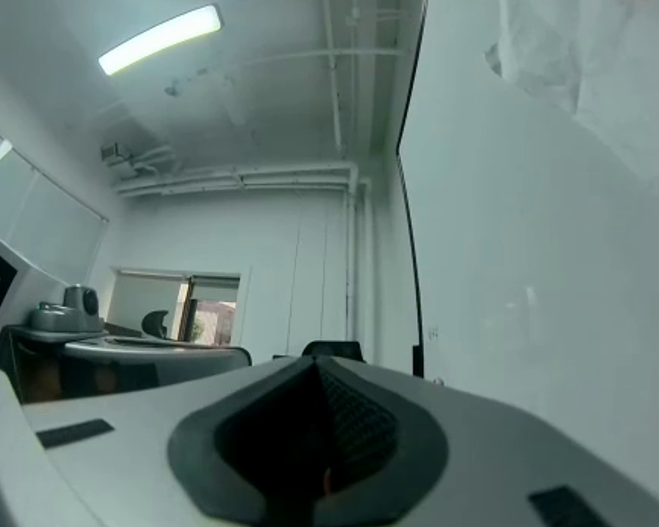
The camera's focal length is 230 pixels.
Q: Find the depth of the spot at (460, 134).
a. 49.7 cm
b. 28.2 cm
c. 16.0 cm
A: b.
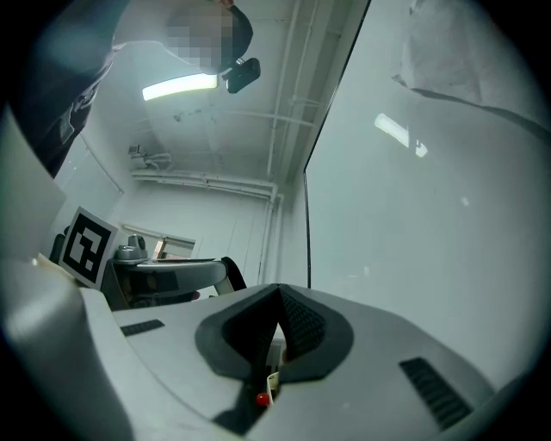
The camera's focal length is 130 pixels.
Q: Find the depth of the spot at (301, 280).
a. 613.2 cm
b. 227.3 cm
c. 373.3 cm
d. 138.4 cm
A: d.
